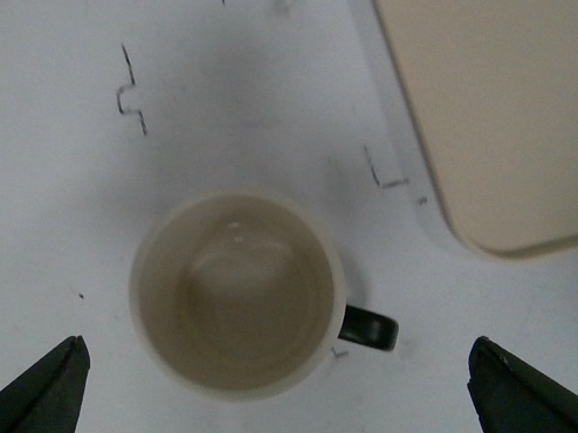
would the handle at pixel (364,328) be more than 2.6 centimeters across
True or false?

False

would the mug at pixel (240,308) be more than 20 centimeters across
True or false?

False

